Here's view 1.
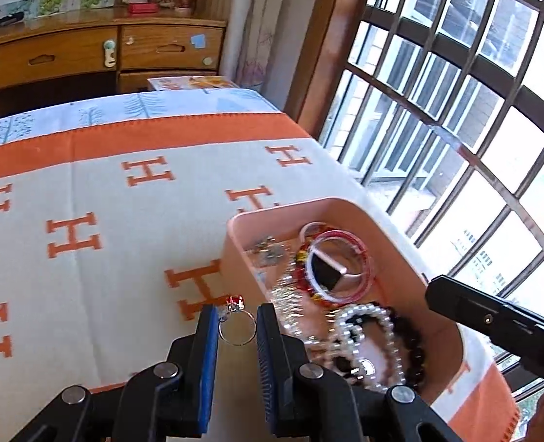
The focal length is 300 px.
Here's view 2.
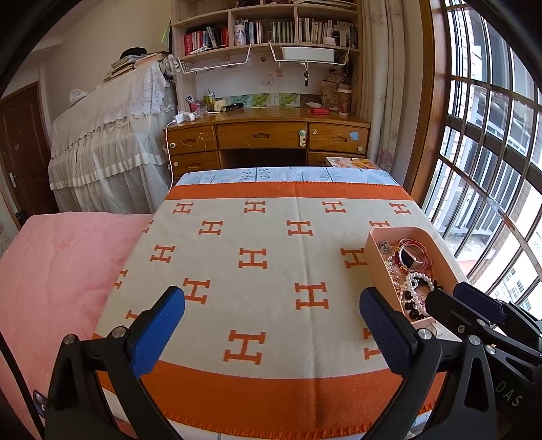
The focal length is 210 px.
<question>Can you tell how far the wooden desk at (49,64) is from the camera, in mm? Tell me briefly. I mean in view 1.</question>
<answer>Close to 626 millimetres.</answer>
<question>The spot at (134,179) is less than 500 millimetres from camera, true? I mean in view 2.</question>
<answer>No.</answer>
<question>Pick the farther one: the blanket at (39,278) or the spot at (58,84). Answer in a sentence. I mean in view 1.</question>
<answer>My answer is the spot at (58,84).</answer>
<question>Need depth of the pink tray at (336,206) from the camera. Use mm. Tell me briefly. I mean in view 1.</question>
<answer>Maybe 262 millimetres.</answer>
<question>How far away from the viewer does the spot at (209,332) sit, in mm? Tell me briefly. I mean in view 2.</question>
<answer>Roughly 243 millimetres.</answer>
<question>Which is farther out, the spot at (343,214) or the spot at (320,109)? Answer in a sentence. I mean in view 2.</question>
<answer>The spot at (320,109) lies farther out.</answer>
